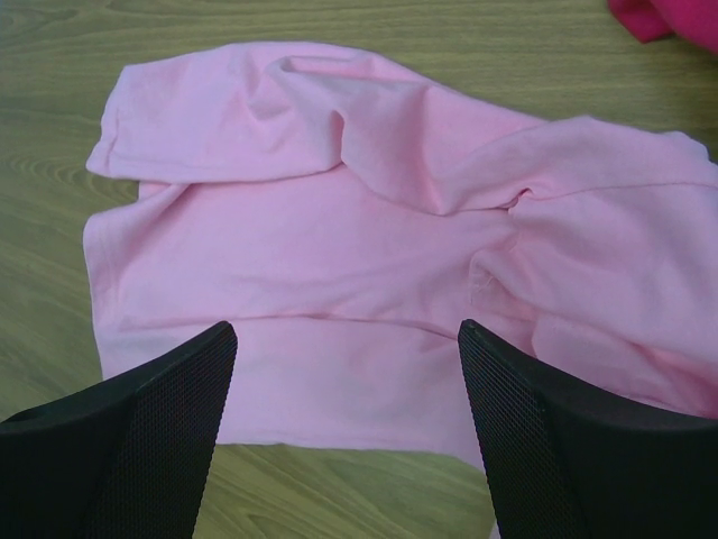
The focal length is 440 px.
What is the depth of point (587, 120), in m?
0.207
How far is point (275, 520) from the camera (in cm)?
30.5
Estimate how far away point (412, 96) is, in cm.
24.5
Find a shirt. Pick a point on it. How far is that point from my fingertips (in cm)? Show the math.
Where the fingertips would meet: pixel (344, 330), depth ≈ 14.9 cm
Shirt: pixel (337, 258), depth ≈ 28.4 cm
Ahead = object depth - fingertip depth = 28.4 - 14.9 = 13.5 cm
Right of the fingertips ≈ -1.0 cm
Down from the fingertips ≈ -2.8 cm
Total distance = √(ahead² + right² + down²) = √(13.5² + (-1.0)² + (-2.8)²) = 13.8 cm
